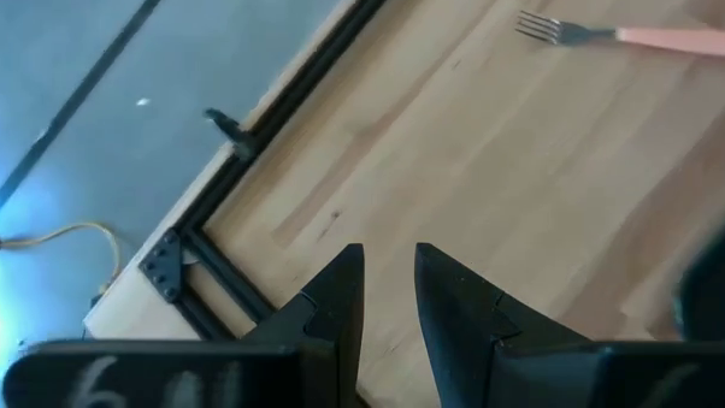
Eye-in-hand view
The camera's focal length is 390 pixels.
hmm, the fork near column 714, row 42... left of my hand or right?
right
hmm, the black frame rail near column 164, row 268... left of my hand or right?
left
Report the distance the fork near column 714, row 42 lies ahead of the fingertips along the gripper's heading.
0.269 meters
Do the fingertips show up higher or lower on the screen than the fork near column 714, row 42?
lower
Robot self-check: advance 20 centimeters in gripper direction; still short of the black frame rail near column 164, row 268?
yes
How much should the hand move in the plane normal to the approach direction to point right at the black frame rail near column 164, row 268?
left 0.225 meters / down 0.167 meters
